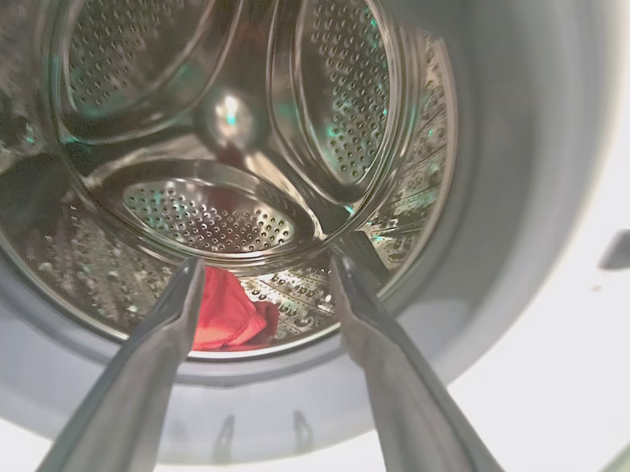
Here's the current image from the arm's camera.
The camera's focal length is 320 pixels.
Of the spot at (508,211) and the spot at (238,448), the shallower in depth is the spot at (508,211).
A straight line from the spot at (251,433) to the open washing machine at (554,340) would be 7.6 in long.
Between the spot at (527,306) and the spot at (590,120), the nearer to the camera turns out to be the spot at (590,120).
